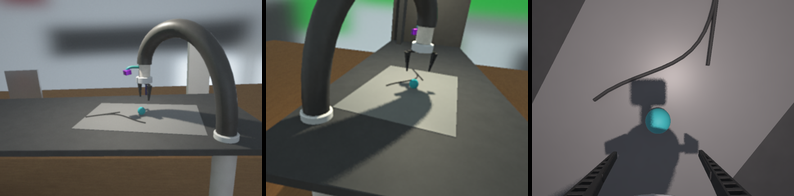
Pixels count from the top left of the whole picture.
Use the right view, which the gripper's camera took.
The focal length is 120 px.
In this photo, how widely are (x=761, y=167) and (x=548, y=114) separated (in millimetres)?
423

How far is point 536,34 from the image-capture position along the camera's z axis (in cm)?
20.8

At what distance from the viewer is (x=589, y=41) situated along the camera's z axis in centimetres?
20.7

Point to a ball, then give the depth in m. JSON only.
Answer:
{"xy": [658, 121], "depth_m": 0.181}

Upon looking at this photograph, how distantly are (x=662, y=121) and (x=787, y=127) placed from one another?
0.787 ft

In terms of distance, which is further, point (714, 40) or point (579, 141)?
point (579, 141)

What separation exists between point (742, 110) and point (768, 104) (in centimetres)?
4.7

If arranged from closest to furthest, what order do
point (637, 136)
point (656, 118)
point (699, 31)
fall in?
point (656, 118), point (699, 31), point (637, 136)

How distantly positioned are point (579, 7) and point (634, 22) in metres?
0.095

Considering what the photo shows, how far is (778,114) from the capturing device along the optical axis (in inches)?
8.70

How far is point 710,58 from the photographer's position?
20.4 cm

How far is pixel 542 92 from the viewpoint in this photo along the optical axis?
0.219m

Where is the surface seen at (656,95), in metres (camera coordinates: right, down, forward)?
(-0.012, -0.005, 0.218)

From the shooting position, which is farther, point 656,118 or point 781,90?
point 781,90

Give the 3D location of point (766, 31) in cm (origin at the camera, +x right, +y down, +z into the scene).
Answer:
(17.4, -11.3, 20.3)

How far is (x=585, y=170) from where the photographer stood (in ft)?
0.783

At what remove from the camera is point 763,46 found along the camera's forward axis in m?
0.206

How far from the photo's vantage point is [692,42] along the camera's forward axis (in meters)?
0.206
